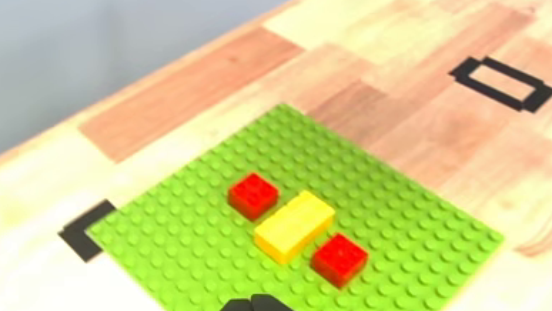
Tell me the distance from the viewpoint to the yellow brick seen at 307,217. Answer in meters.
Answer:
0.473 meters, roughly.
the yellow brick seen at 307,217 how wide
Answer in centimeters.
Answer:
The yellow brick seen at 307,217: about 3.8 centimeters.
